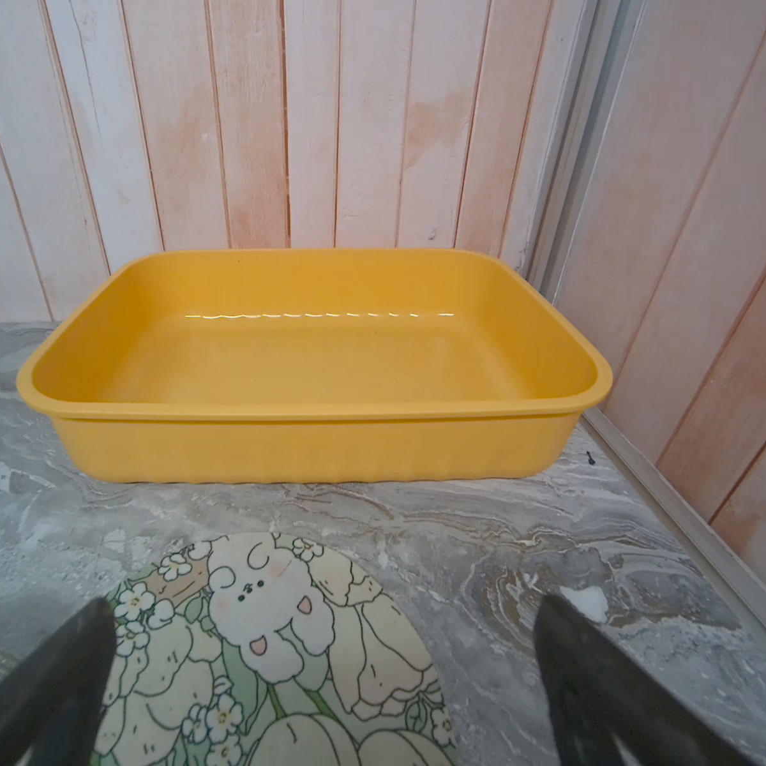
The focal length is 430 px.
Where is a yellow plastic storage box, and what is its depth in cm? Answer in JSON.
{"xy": [235, 365], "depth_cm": 38.7}
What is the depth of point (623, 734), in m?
0.07
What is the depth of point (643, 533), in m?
0.25
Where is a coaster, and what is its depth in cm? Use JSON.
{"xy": [274, 663], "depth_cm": 19.4}
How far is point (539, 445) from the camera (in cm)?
25.9
